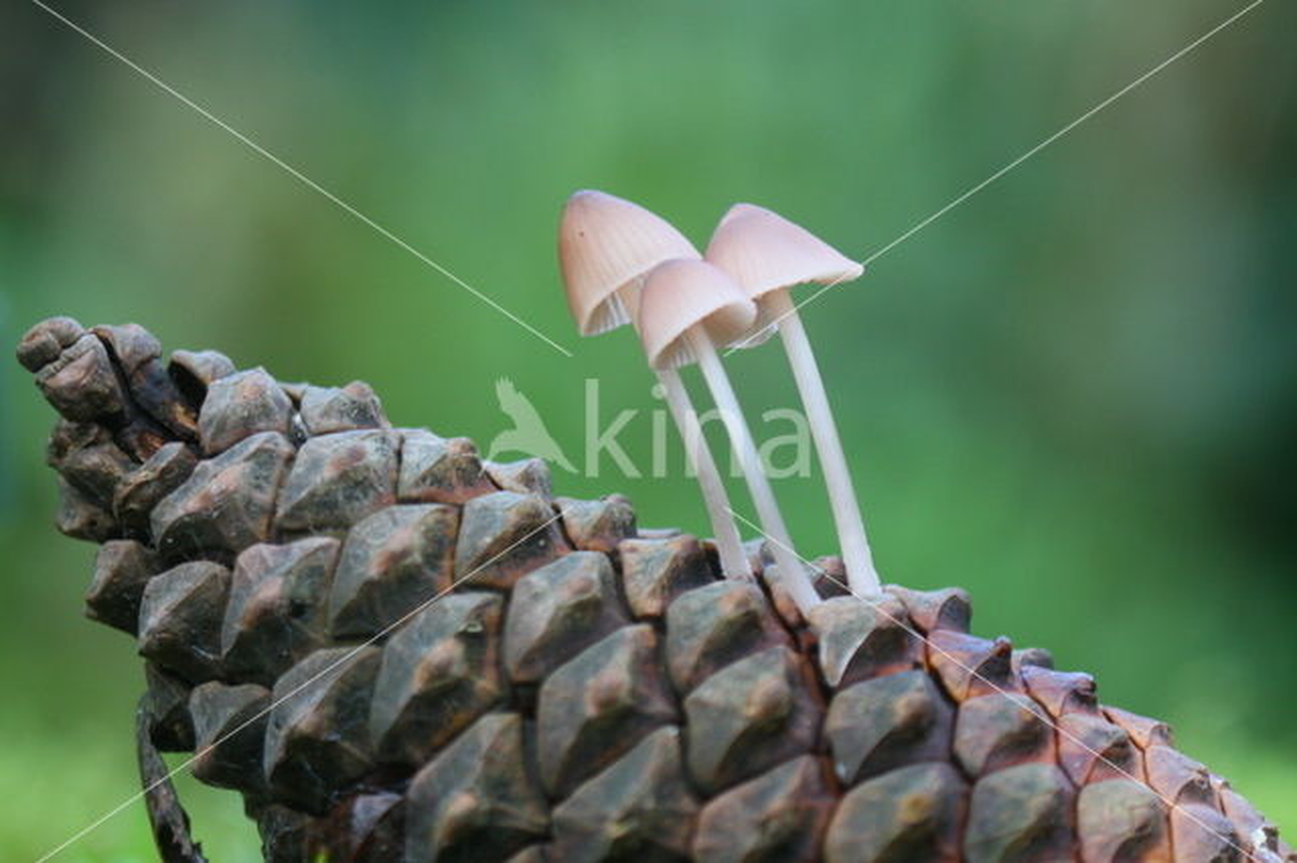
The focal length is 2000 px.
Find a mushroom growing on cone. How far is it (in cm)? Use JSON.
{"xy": [769, 286], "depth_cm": 16.9}
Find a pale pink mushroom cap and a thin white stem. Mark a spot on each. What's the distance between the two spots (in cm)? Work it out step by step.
Pale pink mushroom cap: at (773, 258), depth ≈ 16.9 cm
Thin white stem: at (827, 444), depth ≈ 17.3 cm
Gap in the image plane ≈ 1.7 cm
Depth gap = 17.3 - 16.9 = 0.4 cm
Straight-line distance = √(gap in the image plane² + depth gap²) = √(1.7² + 0.4²) = 1.7 cm
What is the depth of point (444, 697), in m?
0.15
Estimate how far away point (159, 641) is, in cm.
16.0
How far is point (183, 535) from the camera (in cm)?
16.2
